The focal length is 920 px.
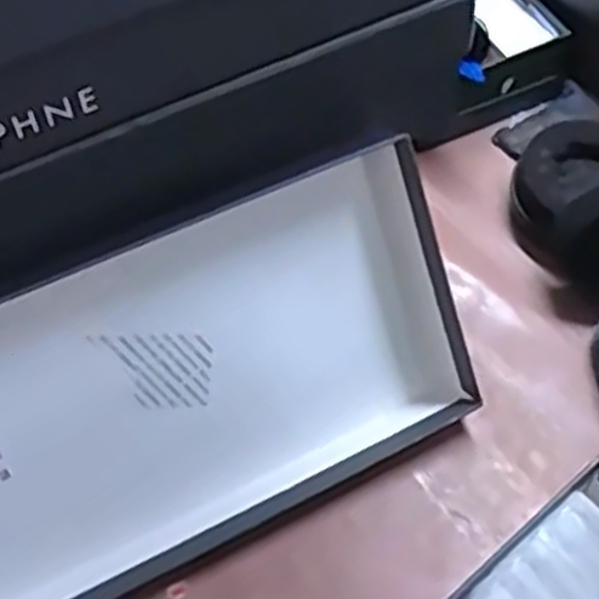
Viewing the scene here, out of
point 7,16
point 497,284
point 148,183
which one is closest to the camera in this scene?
point 7,16

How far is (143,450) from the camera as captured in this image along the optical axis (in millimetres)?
485

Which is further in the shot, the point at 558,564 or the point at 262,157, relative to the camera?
the point at 262,157

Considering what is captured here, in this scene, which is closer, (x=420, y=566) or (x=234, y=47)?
(x=234, y=47)

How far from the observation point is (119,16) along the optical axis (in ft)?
1.161

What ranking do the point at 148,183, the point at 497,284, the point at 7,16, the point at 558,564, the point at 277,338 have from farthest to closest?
the point at 497,284
the point at 277,338
the point at 148,183
the point at 558,564
the point at 7,16

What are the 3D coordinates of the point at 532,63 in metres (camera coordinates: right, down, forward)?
(0.163, -0.165, 0.632)

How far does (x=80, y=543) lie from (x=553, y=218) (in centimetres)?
32.6

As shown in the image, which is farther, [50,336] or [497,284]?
[497,284]

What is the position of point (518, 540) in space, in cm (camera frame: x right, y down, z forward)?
(9.4, 10.3, 39.7)

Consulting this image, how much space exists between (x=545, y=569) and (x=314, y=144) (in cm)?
23.7

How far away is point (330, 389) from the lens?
0.510m

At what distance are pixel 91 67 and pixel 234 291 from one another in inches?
5.81

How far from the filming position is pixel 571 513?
1.346 feet

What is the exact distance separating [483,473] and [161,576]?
18.1 cm

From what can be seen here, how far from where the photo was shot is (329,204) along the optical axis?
0.467 m

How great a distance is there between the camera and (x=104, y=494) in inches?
18.97

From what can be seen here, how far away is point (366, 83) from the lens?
46.9 centimetres

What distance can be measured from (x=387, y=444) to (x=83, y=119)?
240 mm

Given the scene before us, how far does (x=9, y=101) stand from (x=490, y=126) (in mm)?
393

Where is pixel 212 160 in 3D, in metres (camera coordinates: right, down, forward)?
(-0.043, -0.069, 0.453)

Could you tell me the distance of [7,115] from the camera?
36.5cm

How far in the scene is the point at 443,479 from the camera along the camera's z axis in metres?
0.507
